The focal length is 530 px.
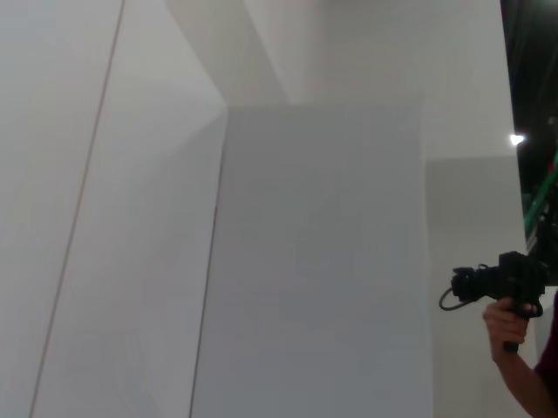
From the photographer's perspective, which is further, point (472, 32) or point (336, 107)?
point (472, 32)

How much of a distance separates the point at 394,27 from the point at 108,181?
1.923m

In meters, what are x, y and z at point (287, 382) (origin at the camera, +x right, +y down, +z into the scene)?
(0.022, 0.274, 0.851)

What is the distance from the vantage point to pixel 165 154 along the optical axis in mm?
796

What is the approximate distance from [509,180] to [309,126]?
124.8 centimetres

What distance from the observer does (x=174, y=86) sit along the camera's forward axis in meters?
0.831

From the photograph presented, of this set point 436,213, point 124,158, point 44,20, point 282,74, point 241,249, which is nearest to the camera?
point 44,20

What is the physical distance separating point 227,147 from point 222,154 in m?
0.017

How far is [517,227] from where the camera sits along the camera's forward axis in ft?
6.261

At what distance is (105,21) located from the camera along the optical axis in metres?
0.653

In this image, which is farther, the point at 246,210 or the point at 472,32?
the point at 472,32

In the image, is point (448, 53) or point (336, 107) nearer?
point (336, 107)

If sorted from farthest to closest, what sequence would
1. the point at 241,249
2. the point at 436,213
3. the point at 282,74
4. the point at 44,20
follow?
the point at 436,213, the point at 282,74, the point at 241,249, the point at 44,20

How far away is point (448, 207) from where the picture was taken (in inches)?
79.30

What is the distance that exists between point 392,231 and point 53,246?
0.561m

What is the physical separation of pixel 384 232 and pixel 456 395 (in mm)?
1145

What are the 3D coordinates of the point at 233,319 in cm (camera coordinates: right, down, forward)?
(-6.8, 18.3, 90.1)

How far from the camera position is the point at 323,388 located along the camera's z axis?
2.755 feet

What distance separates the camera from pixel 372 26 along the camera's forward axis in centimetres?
228.9

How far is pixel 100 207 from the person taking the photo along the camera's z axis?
63.5cm

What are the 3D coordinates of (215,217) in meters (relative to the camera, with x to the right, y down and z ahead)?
(-0.105, 0.011, 0.972)

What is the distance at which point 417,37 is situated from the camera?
2.239 meters

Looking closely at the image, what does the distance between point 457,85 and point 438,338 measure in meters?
0.996
